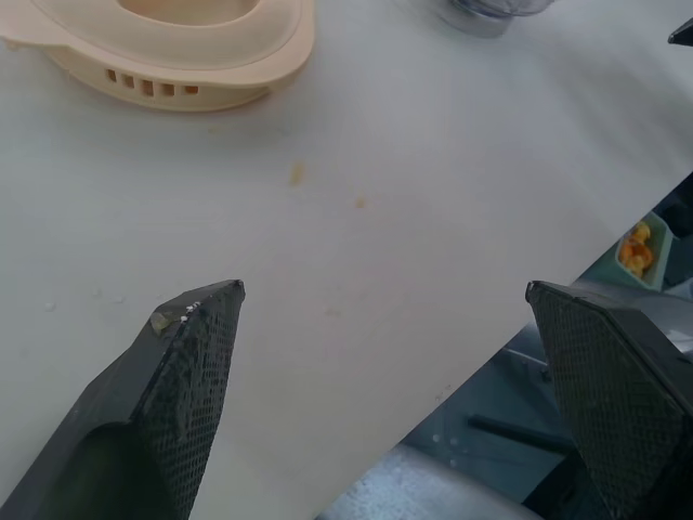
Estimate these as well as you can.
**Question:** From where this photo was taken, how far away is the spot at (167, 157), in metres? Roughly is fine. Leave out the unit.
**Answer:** 0.17

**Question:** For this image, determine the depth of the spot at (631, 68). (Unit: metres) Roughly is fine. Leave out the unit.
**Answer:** 0.33

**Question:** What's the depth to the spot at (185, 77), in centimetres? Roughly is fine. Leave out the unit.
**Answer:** 16

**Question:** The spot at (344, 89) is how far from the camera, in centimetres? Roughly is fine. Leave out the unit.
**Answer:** 21

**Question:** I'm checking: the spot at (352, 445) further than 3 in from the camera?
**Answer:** Yes.

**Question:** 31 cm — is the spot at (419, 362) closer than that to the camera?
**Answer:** Yes.

